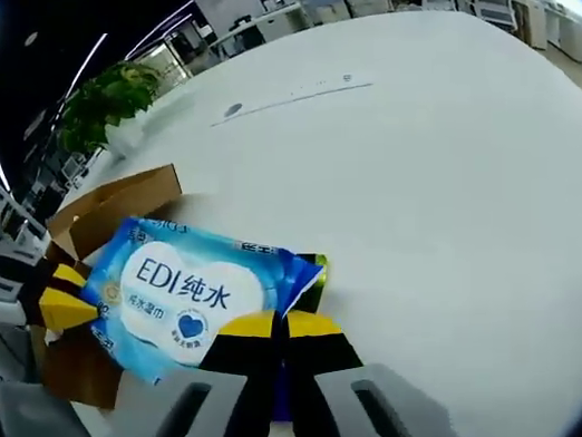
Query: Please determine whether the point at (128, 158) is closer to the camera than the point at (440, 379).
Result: Nope.
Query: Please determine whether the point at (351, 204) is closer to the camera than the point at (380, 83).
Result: Yep.
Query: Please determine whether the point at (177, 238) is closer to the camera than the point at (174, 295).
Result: Nope.
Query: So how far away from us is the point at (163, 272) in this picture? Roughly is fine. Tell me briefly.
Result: It's roughly 0.14 metres from the lens.
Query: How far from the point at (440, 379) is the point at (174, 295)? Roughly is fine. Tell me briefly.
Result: Roughly 0.17 metres in a straight line.
